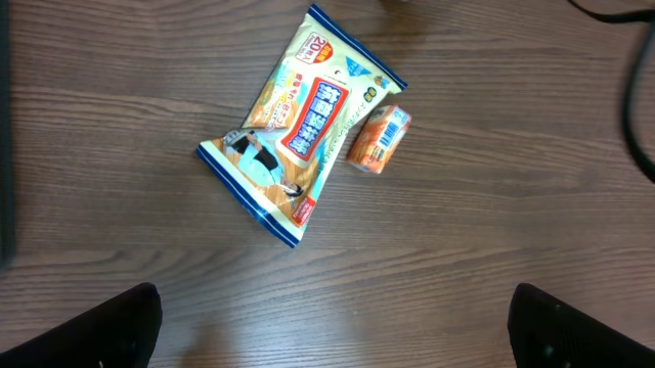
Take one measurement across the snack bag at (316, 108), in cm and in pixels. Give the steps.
Physical size ≈ 21.9 cm
Edge pixels: (241, 202), (365, 49)
Size in the image = √((365 - 241)² + (202 - 49)²) = 197 px
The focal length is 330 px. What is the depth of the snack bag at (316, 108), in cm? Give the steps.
Depth = focal length · physical size / size in the image = 330 · 21.9 / 197 = 36.7 cm
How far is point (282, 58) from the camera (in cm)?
36.1
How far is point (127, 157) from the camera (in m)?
0.342
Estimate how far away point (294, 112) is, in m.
0.354
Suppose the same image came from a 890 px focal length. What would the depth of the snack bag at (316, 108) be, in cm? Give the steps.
Depth = focal length · physical size / size in the image = 890 · 21.9 / 197 = 98.9 cm
